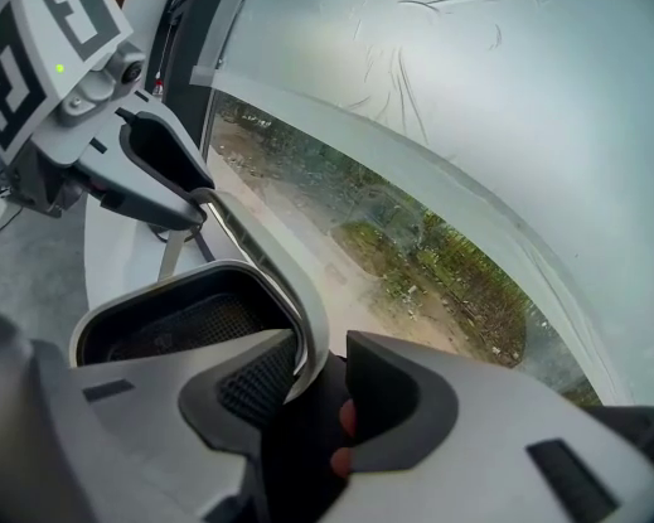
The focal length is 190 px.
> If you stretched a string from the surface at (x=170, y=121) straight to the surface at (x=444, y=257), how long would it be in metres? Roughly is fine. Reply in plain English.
0.39 m or so.
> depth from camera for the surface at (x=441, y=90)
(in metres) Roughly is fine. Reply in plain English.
Approximately 0.12 m.
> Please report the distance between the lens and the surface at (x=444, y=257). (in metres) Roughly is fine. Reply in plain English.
Roughly 0.29 m.
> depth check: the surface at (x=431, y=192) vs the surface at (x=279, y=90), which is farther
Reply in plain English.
The farther one is the surface at (x=279, y=90).
